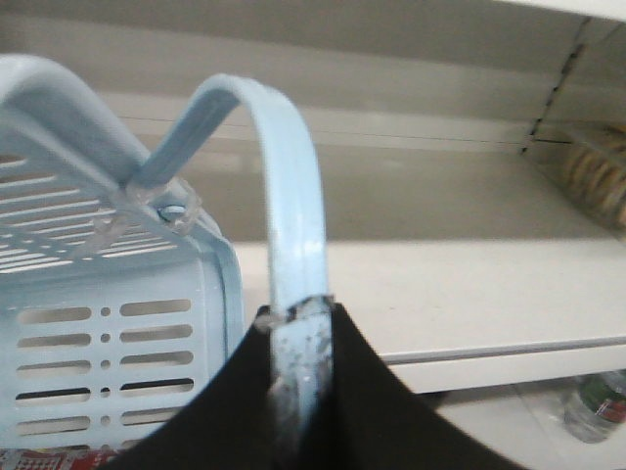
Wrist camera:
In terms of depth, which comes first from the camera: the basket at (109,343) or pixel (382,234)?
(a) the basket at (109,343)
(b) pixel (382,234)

(a) the basket at (109,343)

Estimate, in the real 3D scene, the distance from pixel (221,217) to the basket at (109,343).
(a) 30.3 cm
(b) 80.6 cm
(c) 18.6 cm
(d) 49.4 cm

(c) 18.6 cm

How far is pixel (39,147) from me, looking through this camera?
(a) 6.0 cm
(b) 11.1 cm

(b) 11.1 cm

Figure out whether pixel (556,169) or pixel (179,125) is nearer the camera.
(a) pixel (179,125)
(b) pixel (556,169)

(a) pixel (179,125)

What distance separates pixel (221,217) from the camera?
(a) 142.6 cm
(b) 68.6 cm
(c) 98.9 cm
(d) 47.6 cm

(d) 47.6 cm

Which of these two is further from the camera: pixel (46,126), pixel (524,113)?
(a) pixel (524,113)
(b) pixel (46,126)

(a) pixel (524,113)

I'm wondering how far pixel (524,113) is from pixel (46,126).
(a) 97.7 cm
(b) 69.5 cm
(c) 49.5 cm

(b) 69.5 cm

